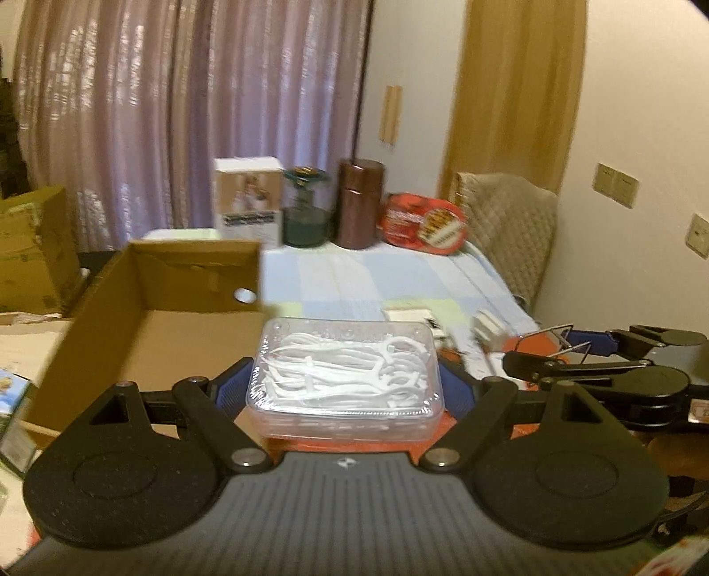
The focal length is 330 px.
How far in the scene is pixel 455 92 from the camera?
2.353 ft

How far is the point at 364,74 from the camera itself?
4.311 feet

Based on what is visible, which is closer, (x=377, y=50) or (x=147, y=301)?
(x=147, y=301)

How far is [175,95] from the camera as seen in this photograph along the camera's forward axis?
112.8 cm

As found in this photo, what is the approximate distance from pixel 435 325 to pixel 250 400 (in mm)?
457

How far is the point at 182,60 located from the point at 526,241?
4.948 feet

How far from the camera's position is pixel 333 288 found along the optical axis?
608 mm

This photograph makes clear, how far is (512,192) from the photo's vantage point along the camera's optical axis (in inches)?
33.33

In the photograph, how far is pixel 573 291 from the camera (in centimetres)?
92.6

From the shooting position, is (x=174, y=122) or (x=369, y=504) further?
(x=174, y=122)

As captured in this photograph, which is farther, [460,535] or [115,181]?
[115,181]

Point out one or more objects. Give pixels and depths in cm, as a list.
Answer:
- open cardboard box (146, 328): 44.3 cm

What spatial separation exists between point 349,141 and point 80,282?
1365 mm

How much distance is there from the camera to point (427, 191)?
912 millimetres

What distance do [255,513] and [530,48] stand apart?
108.5 centimetres

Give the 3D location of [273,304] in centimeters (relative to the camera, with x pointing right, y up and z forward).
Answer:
(-12.1, -3.8, 54.5)

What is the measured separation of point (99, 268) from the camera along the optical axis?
4.225 feet

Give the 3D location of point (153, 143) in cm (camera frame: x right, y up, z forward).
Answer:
(-90.9, 65.3, 127.5)
